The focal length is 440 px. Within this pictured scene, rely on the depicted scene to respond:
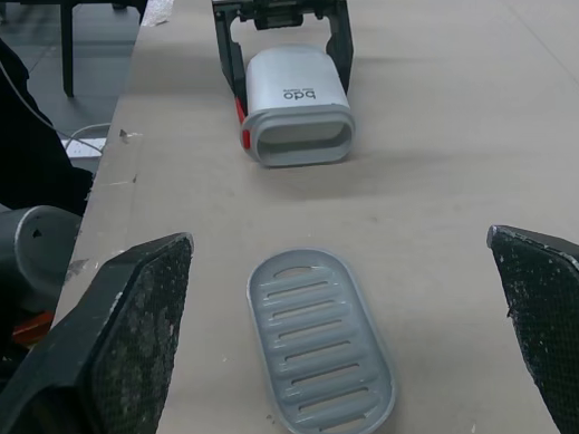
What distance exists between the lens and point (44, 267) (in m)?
0.348

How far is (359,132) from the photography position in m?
0.321

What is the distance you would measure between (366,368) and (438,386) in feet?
0.111

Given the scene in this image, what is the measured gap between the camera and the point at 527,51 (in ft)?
1.380

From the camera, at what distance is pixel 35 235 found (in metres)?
0.352

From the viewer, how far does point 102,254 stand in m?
0.248

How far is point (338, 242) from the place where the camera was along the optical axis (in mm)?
254

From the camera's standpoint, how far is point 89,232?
0.259 m

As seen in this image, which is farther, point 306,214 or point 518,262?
point 306,214

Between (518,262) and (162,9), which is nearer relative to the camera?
(518,262)

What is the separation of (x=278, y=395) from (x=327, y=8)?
0.258 m

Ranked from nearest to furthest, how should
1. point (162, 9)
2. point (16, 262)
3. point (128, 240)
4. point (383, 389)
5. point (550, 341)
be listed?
point (550, 341) → point (383, 389) → point (128, 240) → point (16, 262) → point (162, 9)

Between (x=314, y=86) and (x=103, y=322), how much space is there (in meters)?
0.244

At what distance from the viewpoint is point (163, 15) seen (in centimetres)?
43.5

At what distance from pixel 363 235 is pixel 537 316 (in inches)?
6.97

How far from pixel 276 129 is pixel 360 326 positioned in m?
0.127

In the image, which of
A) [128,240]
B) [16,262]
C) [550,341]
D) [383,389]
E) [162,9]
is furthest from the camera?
[162,9]

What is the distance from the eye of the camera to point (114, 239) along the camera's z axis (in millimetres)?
255

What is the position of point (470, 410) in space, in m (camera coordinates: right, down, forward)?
(0.080, 0.086, 0.193)

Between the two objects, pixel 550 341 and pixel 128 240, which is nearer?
pixel 550 341

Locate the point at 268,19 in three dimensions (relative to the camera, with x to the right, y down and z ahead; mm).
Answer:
(-15, -142, 311)

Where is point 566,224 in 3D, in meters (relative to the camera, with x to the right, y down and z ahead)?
(0.174, 0.005, 0.267)
